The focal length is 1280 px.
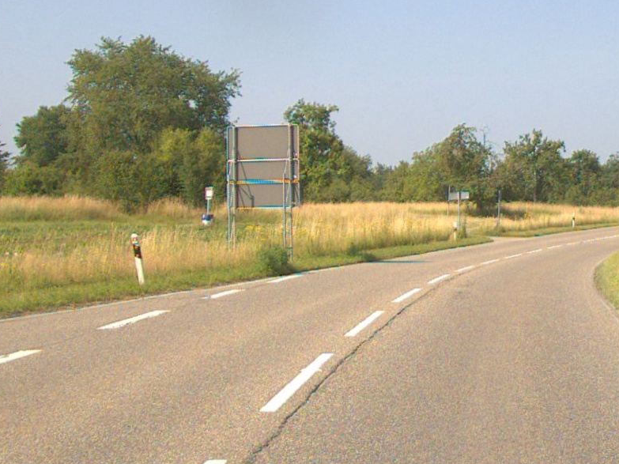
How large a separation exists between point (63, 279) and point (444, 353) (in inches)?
557

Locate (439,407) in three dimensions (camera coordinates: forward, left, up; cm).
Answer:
(997, -102, -131)

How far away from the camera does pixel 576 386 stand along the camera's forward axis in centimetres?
1112

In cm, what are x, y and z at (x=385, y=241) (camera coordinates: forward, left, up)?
(5108, -303, -37)

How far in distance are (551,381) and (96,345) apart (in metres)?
5.76

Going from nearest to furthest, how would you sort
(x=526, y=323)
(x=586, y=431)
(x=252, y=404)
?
(x=586, y=431), (x=252, y=404), (x=526, y=323)

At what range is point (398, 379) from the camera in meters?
11.7

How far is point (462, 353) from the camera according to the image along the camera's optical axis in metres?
13.9

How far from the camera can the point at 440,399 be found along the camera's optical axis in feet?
34.3

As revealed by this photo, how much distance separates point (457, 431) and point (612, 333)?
7.83 m

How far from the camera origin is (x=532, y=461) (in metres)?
7.83

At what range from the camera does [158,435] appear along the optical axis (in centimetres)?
899

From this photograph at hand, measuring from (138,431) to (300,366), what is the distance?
147 inches

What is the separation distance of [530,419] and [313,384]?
8.44 feet

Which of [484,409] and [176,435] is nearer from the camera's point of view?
[176,435]

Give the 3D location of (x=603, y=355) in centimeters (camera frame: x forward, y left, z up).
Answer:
(1374, -321, -130)

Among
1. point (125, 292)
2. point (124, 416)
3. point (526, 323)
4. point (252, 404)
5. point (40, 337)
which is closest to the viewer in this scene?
point (124, 416)

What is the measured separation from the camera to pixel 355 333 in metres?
15.9

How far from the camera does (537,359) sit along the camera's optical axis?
43.3ft

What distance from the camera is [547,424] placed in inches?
360

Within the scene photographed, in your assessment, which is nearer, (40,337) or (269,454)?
(269,454)

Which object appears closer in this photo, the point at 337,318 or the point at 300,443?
the point at 300,443

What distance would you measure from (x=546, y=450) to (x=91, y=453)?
2.92 m
